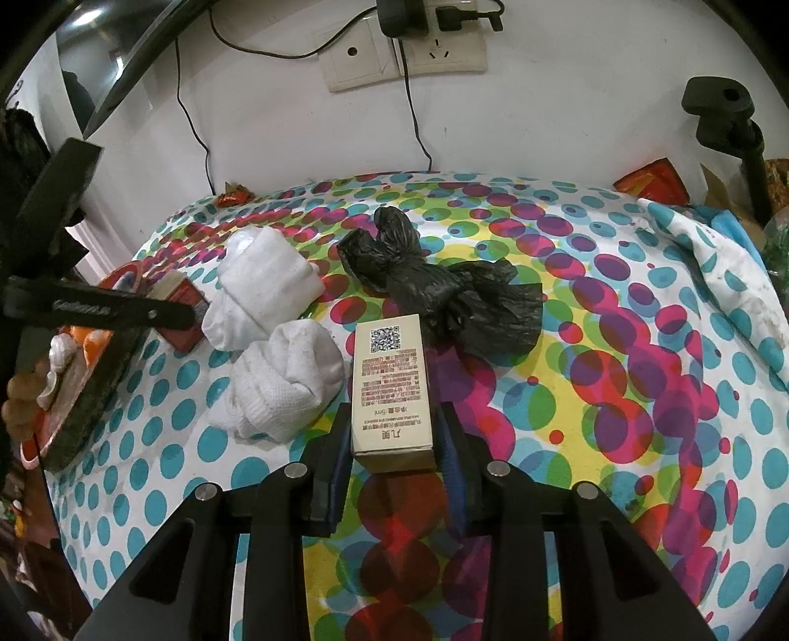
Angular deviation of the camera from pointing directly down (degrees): 44 deg
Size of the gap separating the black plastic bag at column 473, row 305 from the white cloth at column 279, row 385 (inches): 1.3 in
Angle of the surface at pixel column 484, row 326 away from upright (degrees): 75 deg
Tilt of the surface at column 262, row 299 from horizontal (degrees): 63 deg
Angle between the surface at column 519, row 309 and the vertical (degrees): 74 deg
